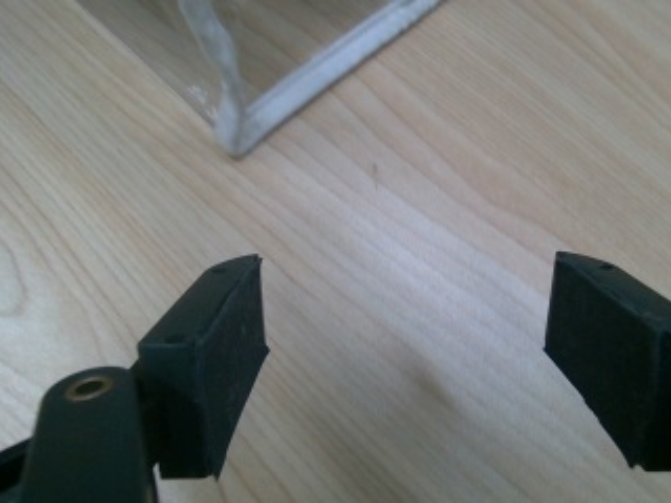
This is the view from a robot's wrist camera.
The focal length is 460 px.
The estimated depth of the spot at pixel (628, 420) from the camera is 7.0 centimetres.
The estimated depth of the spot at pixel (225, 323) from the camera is 7.6 centimetres.
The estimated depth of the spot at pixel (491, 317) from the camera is 13.7 centimetres.
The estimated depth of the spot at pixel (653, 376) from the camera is 6.4 centimetres.
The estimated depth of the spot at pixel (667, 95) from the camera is 18.3 centimetres.
